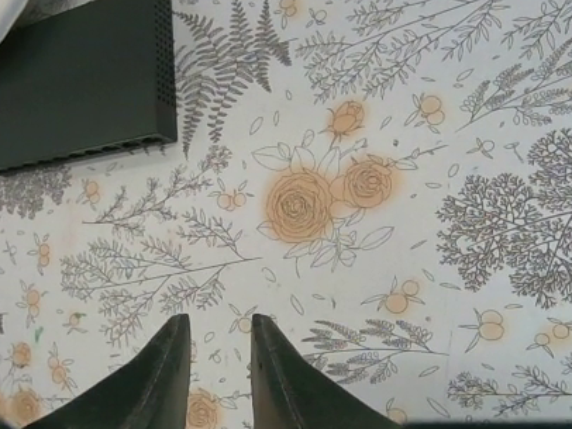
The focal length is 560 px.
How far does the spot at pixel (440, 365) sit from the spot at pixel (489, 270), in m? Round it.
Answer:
Around 0.05 meters
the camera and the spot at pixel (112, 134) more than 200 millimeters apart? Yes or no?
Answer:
Yes
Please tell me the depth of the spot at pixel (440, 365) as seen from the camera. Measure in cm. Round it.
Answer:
Around 29 centimeters
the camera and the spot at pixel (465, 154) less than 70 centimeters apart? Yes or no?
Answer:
Yes
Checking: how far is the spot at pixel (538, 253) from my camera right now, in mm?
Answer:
Around 279 millimeters
